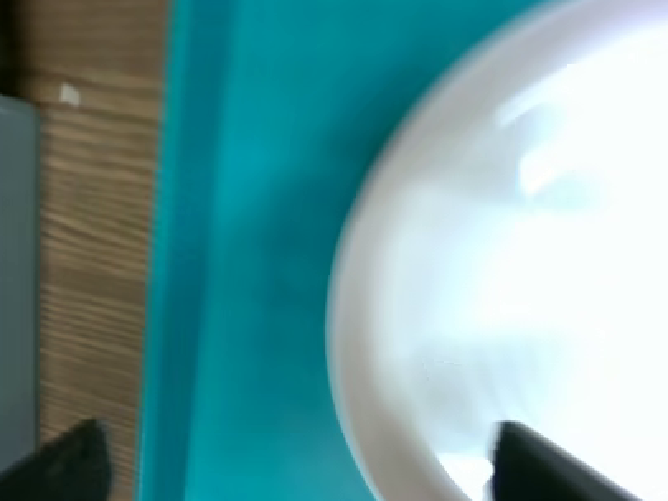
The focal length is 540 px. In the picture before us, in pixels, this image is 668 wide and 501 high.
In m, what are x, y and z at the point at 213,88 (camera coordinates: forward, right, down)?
(0.172, -0.039, -0.053)

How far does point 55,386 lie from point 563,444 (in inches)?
7.28

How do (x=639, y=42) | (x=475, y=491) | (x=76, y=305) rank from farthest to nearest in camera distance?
(x=76, y=305) > (x=475, y=491) > (x=639, y=42)

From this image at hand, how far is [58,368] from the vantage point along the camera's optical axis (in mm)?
204

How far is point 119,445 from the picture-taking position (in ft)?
0.668

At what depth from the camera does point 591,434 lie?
0.532 feet

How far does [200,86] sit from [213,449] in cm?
12.9

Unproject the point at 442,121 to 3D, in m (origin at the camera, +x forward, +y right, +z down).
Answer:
(0.157, 0.031, -0.037)

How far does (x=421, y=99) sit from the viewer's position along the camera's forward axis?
0.162 m

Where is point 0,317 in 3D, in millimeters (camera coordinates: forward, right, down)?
(185, -121, 24)

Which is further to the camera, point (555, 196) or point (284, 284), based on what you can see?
point (284, 284)

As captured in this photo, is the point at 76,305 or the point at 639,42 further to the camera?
the point at 76,305

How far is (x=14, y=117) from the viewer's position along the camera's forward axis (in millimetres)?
179

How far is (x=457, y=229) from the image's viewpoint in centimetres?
16.0

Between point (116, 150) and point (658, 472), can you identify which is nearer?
point (658, 472)

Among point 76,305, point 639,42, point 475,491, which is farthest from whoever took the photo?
point 76,305

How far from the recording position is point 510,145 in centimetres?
15.4

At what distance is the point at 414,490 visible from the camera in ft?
0.572

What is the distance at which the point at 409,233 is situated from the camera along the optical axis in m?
0.162

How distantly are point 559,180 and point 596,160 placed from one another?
0.035 feet

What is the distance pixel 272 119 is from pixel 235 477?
129 mm

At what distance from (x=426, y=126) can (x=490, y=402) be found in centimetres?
8.6

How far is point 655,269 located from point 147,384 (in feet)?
0.528
